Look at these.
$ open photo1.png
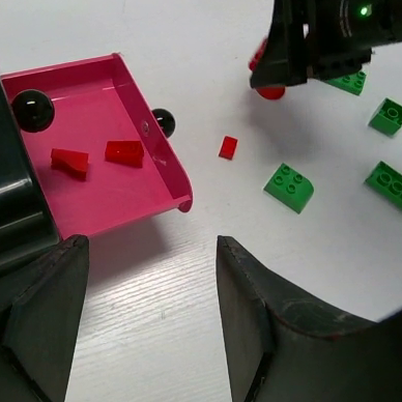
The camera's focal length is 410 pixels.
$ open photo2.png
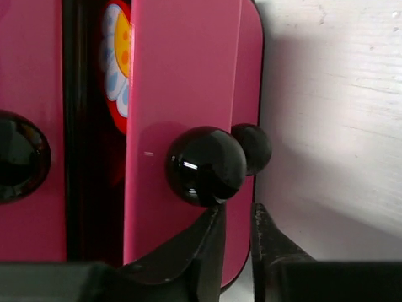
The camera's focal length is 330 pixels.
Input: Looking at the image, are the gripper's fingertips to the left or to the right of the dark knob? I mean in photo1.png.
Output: Right
